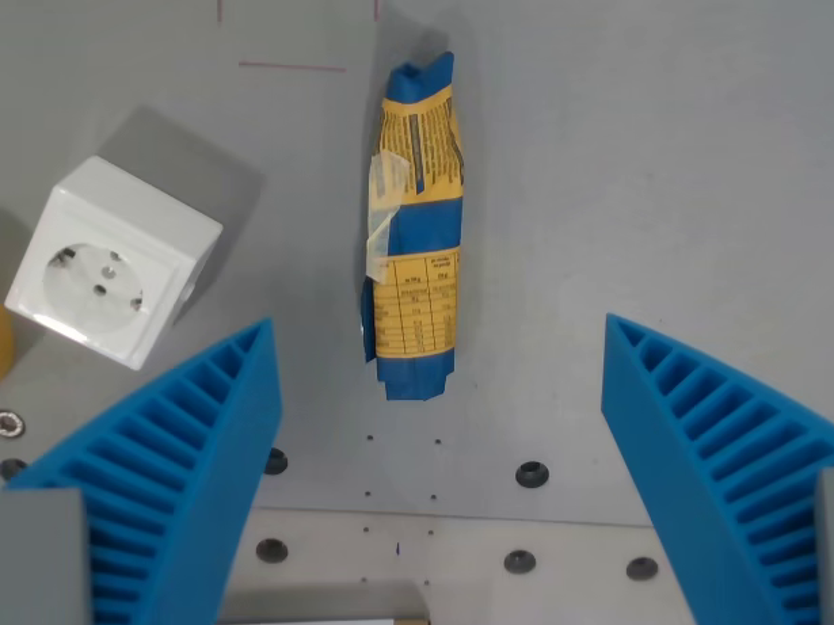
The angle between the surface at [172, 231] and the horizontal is 89 degrees.
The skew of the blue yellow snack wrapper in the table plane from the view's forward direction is 0 degrees.
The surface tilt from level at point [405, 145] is 15 degrees.
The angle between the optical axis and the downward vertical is 25 degrees.
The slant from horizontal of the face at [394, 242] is 7 degrees.
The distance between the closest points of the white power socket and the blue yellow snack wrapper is 7 cm.
